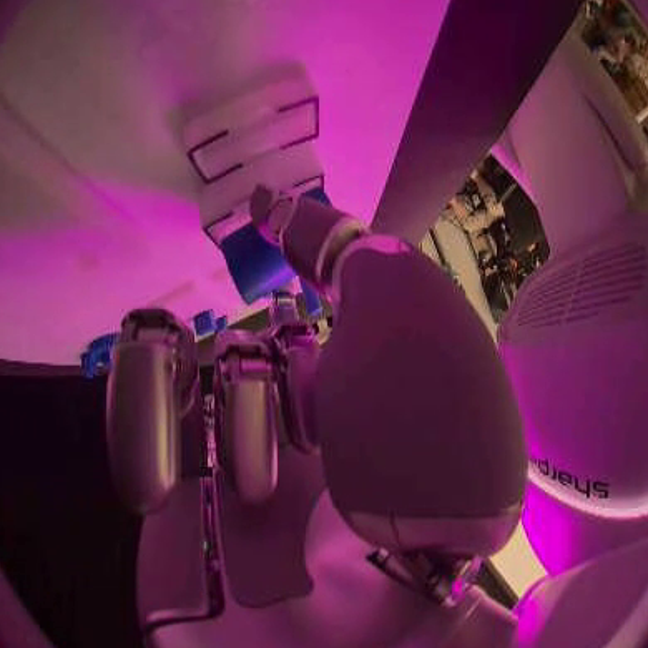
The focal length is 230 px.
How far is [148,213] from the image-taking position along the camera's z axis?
0.094 meters

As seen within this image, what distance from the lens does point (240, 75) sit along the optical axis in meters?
0.060

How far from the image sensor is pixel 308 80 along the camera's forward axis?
2.85 inches

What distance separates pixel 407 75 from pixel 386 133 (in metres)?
0.036

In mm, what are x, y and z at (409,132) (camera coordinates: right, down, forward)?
(58, -104, 122)

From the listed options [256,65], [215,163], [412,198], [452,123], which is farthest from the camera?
[412,198]

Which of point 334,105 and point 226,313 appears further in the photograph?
point 226,313

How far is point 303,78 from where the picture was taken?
71mm

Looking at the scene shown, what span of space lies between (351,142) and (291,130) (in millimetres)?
47

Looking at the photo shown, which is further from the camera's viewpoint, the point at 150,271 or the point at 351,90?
the point at 150,271

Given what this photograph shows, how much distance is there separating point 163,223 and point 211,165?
5.3cm

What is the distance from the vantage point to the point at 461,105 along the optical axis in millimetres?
108

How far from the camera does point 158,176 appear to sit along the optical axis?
0.265 ft

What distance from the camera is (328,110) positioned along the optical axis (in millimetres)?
90

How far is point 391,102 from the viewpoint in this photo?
0.095 meters

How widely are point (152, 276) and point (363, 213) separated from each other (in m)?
0.189

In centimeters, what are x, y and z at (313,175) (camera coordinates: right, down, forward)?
(-0.6, -6.4, 10.8)

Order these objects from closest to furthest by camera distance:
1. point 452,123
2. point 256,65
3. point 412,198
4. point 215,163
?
point 256,65
point 215,163
point 452,123
point 412,198

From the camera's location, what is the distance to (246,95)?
0.228ft

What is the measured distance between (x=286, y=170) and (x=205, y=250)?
0.279ft

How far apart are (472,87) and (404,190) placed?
10.1cm

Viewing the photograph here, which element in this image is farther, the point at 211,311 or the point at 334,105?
the point at 211,311

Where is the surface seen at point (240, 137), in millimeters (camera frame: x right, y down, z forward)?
(-36, -62, 76)
